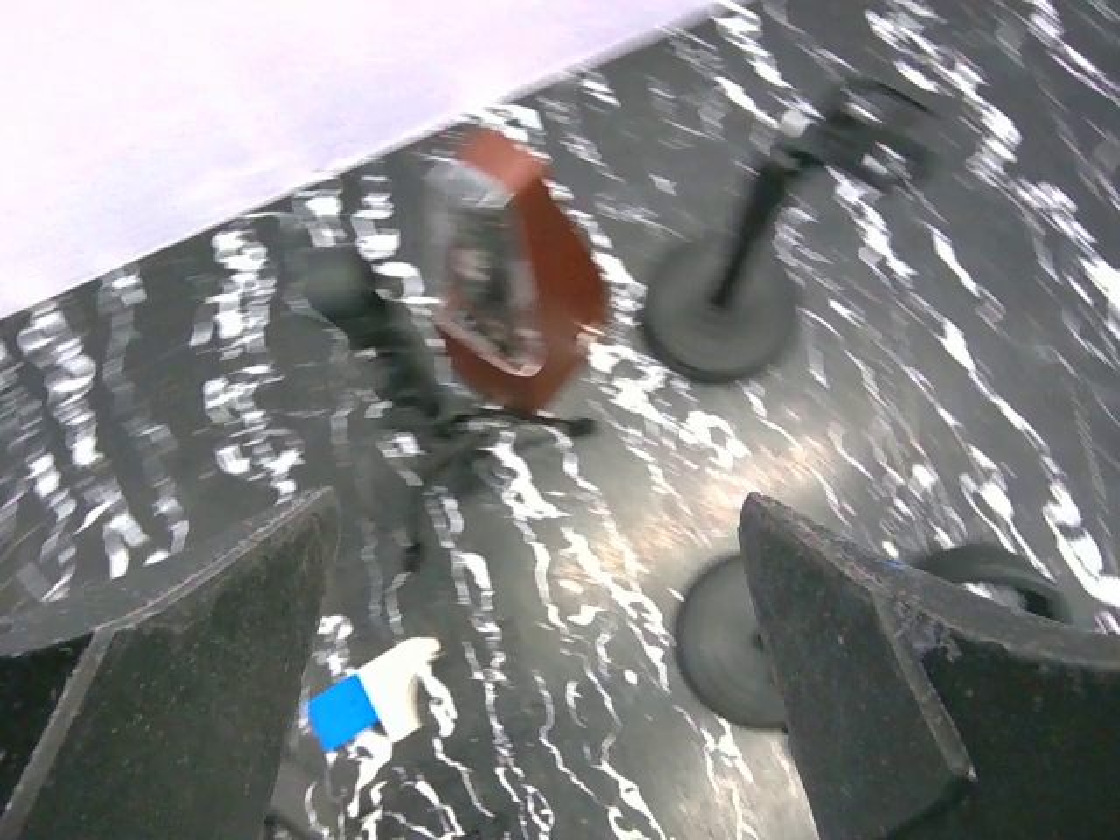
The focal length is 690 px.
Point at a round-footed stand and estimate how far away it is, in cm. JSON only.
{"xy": [709, 342], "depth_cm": 47.8}
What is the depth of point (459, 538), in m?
0.47
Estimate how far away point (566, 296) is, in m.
0.41
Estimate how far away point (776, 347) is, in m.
0.48
